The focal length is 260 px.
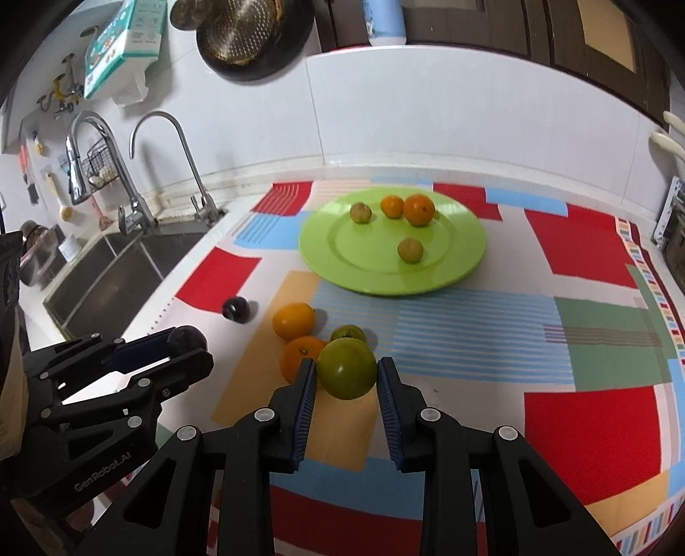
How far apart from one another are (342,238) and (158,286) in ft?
1.011

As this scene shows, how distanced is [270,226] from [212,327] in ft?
0.607

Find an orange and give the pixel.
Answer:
(299, 357)

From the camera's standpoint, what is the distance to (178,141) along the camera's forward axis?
0.434 m

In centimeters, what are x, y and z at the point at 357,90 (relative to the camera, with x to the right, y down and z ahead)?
(1.6, -31.0, 31.3)

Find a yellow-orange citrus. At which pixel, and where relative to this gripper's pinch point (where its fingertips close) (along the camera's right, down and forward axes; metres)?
(293,320), offset (-0.044, -0.016, 0.079)

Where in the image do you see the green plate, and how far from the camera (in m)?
(462, 252), 0.253 m

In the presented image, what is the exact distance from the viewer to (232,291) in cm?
28.1

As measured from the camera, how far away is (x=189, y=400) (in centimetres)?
18.8

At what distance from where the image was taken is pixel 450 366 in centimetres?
18.6

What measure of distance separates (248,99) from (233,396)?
1.531 feet

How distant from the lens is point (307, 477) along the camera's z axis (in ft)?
0.466

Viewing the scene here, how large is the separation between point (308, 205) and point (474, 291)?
285 mm

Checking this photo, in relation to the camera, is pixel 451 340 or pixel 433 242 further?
pixel 433 242

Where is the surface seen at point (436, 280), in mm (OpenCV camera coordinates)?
(81, -12, 228)

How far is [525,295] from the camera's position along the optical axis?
22.1 cm

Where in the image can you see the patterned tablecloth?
[595, 240]

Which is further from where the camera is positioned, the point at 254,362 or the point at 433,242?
the point at 433,242

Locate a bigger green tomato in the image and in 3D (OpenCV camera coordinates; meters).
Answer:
(346, 373), at (0.000, 0.032, 0.103)

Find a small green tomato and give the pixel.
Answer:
[349,332]

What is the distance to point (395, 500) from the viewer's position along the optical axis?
0.410 feet

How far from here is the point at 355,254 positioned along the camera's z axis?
11.41 inches

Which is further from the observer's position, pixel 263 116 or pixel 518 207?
pixel 263 116
